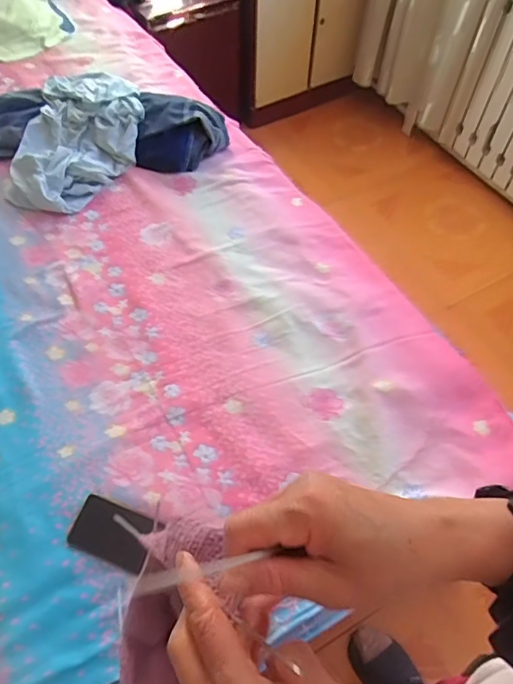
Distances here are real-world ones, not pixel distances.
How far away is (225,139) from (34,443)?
0.856 meters

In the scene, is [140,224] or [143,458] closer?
[143,458]

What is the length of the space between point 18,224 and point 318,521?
1.096m

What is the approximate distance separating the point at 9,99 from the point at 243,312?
87.9 cm

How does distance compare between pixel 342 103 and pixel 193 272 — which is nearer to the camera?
pixel 193 272

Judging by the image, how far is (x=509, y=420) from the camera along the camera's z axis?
87.0 cm

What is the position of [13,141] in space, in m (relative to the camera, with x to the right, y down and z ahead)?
(-0.586, -0.481, 1.239)

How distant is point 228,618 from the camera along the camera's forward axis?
26.2 centimetres

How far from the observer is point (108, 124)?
3.975 feet

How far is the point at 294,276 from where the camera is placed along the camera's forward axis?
102.5 centimetres

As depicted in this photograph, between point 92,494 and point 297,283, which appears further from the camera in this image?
point 297,283

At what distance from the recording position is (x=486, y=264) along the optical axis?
1675mm

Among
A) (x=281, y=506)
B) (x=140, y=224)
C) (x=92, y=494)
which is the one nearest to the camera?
(x=281, y=506)

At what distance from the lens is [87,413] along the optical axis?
0.853m

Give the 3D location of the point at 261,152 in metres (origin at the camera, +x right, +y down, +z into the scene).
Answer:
(0.012, -0.471, 1.294)

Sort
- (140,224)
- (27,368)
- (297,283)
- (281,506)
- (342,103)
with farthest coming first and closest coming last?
(342,103) → (140,224) → (297,283) → (27,368) → (281,506)

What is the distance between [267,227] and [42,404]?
22.56 inches

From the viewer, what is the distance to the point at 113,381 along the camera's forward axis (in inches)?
35.10

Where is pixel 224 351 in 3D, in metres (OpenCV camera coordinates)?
(-0.058, 0.017, 0.926)

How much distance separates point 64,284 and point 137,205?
27.3 cm

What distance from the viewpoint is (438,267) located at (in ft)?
5.564

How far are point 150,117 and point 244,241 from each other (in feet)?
1.389

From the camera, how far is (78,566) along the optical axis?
0.709 m
